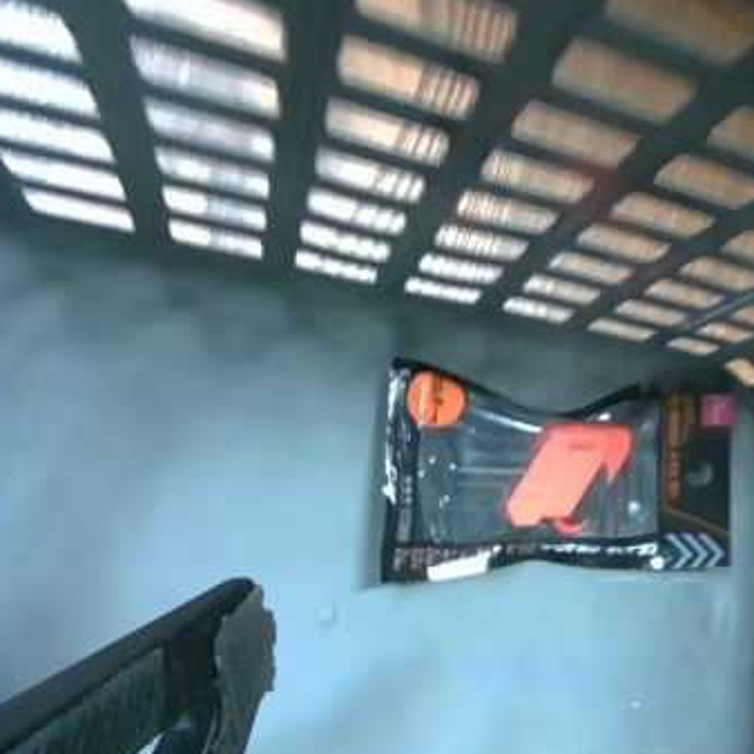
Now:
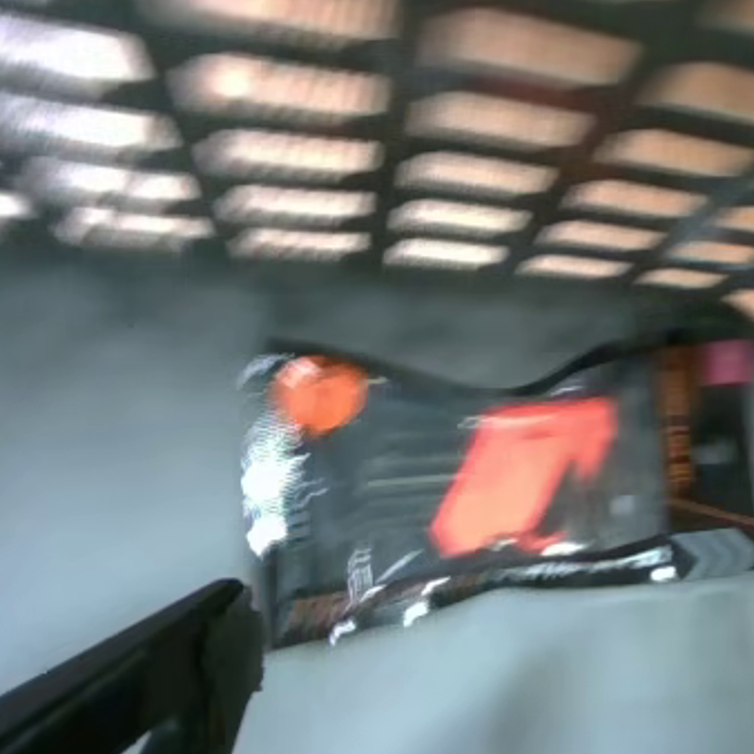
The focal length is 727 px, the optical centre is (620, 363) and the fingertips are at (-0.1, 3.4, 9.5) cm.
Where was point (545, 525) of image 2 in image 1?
[578, 515]
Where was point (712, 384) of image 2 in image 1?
[704, 425]
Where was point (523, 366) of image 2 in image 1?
[568, 397]
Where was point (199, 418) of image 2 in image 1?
[346, 408]
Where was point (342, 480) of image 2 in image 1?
[443, 464]
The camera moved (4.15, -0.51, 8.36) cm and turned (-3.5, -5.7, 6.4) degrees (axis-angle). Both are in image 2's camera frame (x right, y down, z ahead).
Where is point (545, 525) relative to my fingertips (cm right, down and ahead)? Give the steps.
In image 1: (578, 515)
Lens distortion: small
Corrected for the turn = (578, 515) rotated by (3.5, 5.7, -6.4) degrees = (665, 469)
Parallax in x = 665 - 545 = 120 px
Pixels from centre = 665 - 620 = 45 px
Depth = (focal length · move right - pixels from centre · move ahead) / parallax = (727 · 4.15 - 45 · 8.36) / 120 = (3017.05 - 376.2) / 120 = 2640.85 / 120 = 22.0 cm
Right of the camera = (x - centre x) · depth / focal length = (545 - 620) · 22.0 / 727 = -2.3 cm
Down from the camera = (y - centre y) · depth / focal length = (525 - 363) · 22.0 / 727 = 4.9 cm
Offset = (right, down, depth) - fingertips = (-2.3, 4.9, 22.0) - (-0.1, 3.4, 9.5) = (-2.2, 1.5, 12.5) cm
Would closing now pinch that exact spot? no
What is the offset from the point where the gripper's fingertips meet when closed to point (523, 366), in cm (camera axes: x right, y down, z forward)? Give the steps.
In image 1: (568, 397)
Lens distortion: small
Corrected for the turn = (568, 397) rotated by (3.5, 5.7, -6.4) degrees = (642, 354)
Parallax in x = 642 - 523 = 119 px
Pixels from centre = 642 - 620 = 22 px
Depth = (focal length · move right - pixels from centre · move ahead) / parallax = (727 · 4.15 - 22 · 8.36) / 119 = (3017.05 - 183.92) / 119 = 2833.13 / 119 = 23.8 cm
Right of the camera = (x - centre x) · depth / focal length = (523 - 620) · 23.8 / 727 = -3.2 cm
Down from the camera = (y - centre y) · depth / focal length = (366 - 363) · 23.8 / 727 = 0.1 cm
Offset = (right, down, depth) - fingertips = (-3.2, 0.1, 23.8) - (-0.1, 3.4, 9.5) = (-3.1, -3.3, 14.3) cm
Would closing now pinch that exact spot? no
